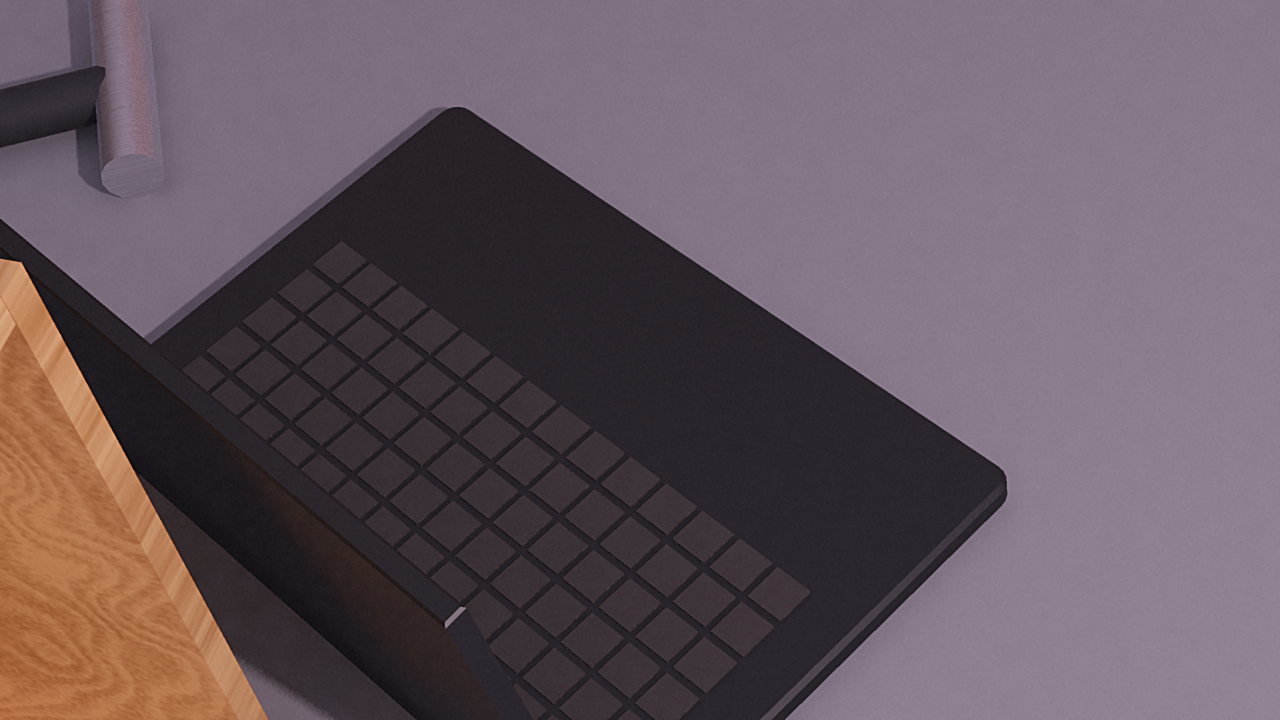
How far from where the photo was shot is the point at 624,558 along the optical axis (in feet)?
2.873

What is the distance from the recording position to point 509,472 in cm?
90.7

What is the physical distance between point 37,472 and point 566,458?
252 millimetres

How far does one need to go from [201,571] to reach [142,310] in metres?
0.138

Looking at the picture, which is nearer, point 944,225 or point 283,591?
point 283,591

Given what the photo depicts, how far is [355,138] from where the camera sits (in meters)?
1.044

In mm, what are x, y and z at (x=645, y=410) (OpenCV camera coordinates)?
(2, 19, 917)

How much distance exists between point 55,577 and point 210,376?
209 millimetres

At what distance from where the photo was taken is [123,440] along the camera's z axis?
2.939 ft

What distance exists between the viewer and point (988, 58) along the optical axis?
3.343 feet

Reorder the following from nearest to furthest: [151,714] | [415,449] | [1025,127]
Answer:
[151,714]
[415,449]
[1025,127]

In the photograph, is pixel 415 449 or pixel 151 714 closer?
pixel 151 714

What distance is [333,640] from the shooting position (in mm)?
867

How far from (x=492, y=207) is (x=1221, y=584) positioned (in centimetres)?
33.4

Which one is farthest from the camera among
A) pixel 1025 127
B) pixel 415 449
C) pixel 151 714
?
pixel 1025 127

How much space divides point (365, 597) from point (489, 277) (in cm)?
27.1

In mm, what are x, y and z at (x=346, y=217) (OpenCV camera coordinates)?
(-122, -59, 1000)

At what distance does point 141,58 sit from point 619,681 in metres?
0.392

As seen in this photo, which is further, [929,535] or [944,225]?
[944,225]

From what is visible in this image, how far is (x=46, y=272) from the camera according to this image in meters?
0.748

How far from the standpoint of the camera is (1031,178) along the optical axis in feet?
3.199

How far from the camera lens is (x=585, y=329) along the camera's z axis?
945 millimetres

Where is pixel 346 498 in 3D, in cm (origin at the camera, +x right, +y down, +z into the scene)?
(-11.1, 5.2, 91.0)
